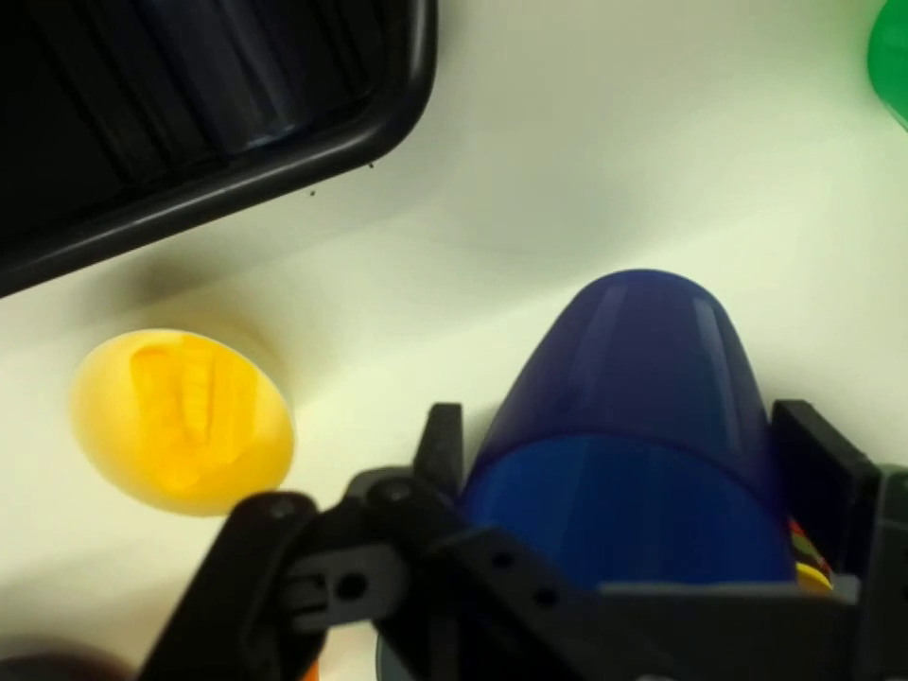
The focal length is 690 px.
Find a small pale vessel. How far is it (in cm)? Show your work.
Location: (98, 408)
Edge pixels: (77, 377), (288, 469)
Apparent span = √((288 − 77)² + (469 − 377)²) = 230 px
Actual span ≈ 8.2 cm
Distance = focal length × actual span / apparent span = 690 × 8.2 / 230 = 24.6 cm
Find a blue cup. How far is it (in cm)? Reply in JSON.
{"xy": [638, 378], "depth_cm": 14.6}
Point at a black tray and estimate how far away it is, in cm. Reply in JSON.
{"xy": [364, 142], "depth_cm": 21.0}
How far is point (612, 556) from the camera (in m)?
0.12
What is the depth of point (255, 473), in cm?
27.4
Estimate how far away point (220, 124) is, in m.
0.21
